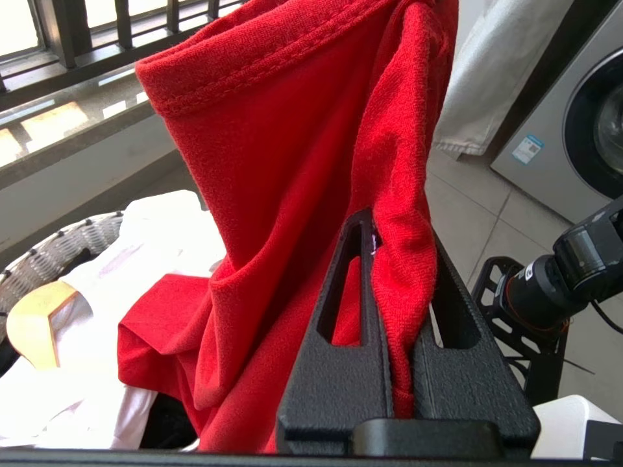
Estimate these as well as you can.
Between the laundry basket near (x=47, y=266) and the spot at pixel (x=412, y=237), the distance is 66.6cm.
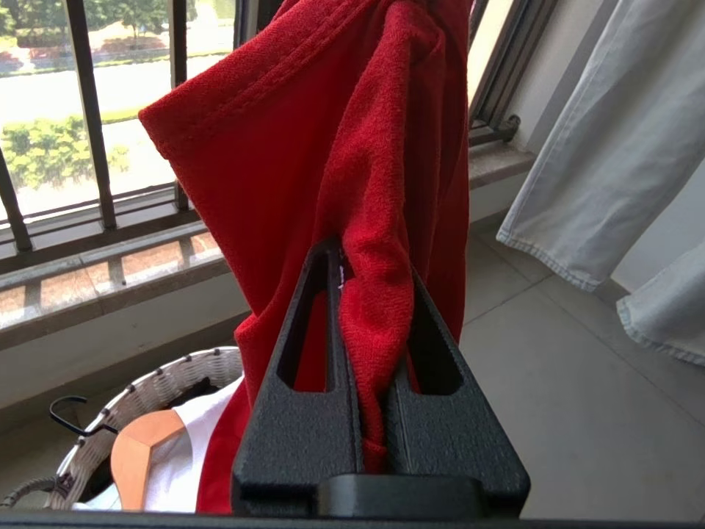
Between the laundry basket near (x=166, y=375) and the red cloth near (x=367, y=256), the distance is 58.5cm.
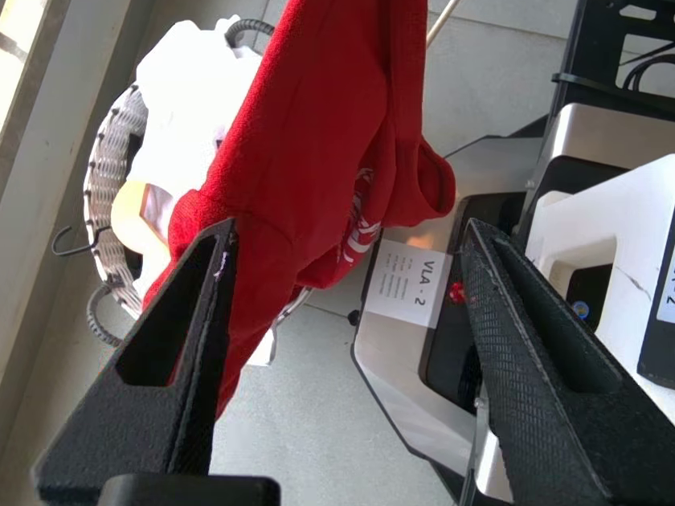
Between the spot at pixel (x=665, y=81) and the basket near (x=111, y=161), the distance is 65.9cm.
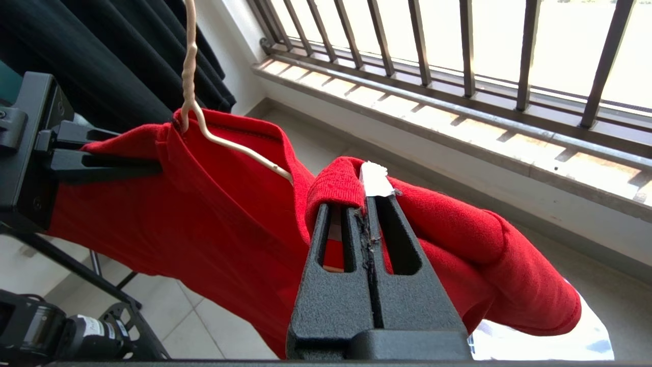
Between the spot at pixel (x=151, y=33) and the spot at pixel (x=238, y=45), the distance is 86.4cm.
